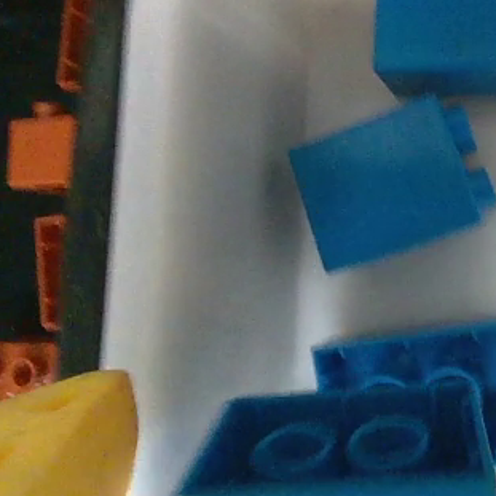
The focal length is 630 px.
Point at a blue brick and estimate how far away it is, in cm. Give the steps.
Pixel: (385, 185)
Edges: (306, 213), (462, 156)
Size in the image = sqrt((462 - 306)**2 + (213 - 156)**2) = 166 px
Actual size ~ 3.9 cm
Distance = focal length * actual size / size in the image = 630 * 3.9 / 166 = 14.8 cm
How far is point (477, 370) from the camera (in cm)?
14.4
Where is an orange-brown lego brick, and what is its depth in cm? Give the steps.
Pixel: (48, 227)
Edges: (49, 216), (49, 329)
Size in the image = 329 - 216 = 113 px
Actual size ~ 3.2 cm
Distance = focal length * actual size / size in the image = 630 * 3.2 / 113 = 17.8 cm
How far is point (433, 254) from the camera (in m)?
0.172
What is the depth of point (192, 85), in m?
0.122
